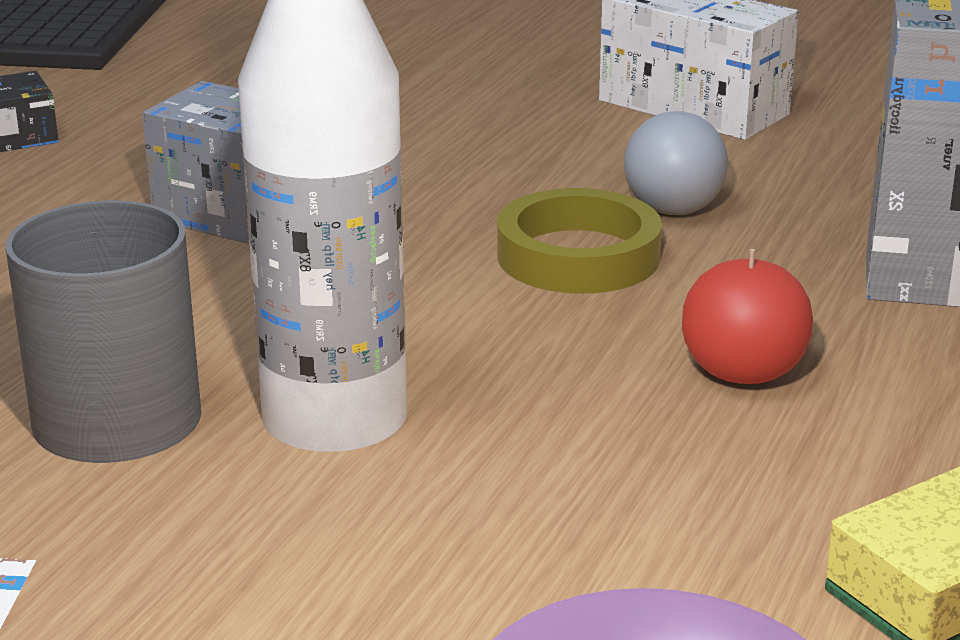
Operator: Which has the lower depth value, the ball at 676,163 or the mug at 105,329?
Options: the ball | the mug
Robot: the mug
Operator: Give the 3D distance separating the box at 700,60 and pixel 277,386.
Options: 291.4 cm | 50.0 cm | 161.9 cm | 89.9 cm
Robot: 50.0 cm
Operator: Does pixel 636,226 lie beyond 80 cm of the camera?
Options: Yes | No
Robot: Yes
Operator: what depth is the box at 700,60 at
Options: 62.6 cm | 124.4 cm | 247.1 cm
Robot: 124.4 cm
